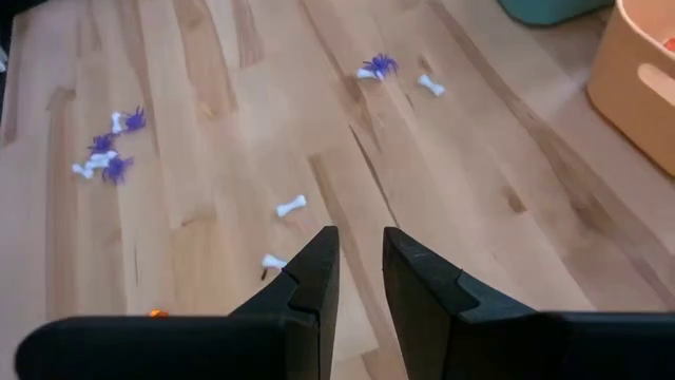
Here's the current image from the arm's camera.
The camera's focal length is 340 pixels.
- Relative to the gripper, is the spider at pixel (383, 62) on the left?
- no
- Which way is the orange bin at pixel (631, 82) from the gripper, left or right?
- right
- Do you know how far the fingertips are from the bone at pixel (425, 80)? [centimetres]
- 22.9 cm
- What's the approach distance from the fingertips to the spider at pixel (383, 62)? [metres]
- 0.239 m
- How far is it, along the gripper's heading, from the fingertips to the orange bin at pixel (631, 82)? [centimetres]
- 12.3 cm
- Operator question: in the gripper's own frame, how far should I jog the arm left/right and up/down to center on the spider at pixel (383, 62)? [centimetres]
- right 3.3 cm; up 5.3 cm
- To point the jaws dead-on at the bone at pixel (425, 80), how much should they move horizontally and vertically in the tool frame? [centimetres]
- right 6.8 cm; up 3.9 cm
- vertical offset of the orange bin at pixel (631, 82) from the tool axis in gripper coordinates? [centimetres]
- up 4.3 cm
